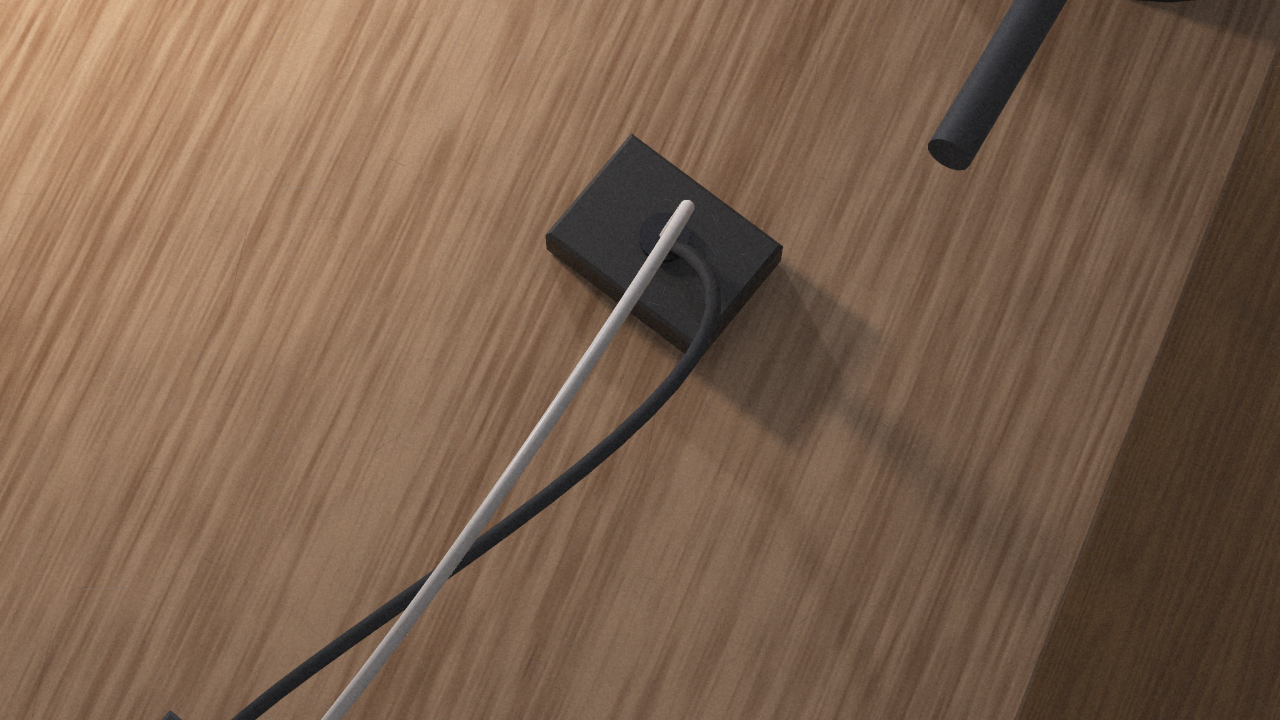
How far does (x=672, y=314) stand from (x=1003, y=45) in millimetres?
213

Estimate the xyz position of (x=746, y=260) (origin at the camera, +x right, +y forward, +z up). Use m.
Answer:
(0.053, 1.576, 0.049)

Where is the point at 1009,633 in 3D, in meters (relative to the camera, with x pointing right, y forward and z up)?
(0.180, 1.550, -0.134)

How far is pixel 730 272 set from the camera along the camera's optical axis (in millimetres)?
1574

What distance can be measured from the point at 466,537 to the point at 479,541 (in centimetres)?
6.1

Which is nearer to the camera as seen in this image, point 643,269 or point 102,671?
point 643,269

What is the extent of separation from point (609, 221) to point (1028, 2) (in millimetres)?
236

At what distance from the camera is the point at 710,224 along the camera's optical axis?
5.187 ft

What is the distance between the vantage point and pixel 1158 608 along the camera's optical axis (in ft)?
8.153

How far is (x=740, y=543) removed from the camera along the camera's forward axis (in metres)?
1.562

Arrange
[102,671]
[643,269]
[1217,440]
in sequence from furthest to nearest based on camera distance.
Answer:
[1217,440], [102,671], [643,269]

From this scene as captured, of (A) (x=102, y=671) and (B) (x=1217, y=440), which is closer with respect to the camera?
(A) (x=102, y=671)

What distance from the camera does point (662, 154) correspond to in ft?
5.315

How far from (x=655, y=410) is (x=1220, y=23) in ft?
1.405

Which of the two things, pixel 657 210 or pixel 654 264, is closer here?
pixel 654 264

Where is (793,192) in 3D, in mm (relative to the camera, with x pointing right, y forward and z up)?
(78, 1614, 85)

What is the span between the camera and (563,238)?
1.579 m

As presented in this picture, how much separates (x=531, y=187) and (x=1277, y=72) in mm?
1165

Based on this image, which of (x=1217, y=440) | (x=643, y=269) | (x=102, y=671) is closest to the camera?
(x=643, y=269)

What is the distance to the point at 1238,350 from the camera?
8.352 ft

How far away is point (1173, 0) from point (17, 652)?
2.208 feet

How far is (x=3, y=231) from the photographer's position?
160.7 cm

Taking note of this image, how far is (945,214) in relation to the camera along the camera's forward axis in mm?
1611
